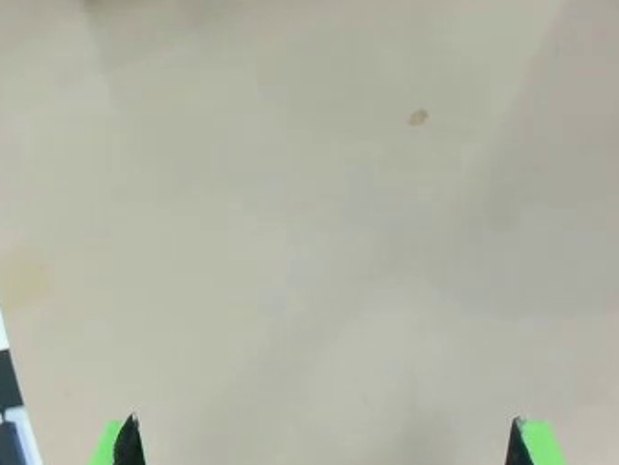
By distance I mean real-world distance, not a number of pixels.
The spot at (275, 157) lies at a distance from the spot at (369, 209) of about 8.3 centimetres.
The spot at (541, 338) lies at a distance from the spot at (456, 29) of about 26.2 centimetres.
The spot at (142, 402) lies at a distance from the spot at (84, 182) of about 18.2 centimetres.
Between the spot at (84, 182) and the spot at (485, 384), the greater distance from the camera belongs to the spot at (84, 182).
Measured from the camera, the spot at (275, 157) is 49.5 centimetres away.
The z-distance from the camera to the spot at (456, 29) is 52.5 centimetres.
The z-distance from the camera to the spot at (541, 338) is 43.4 centimetres.
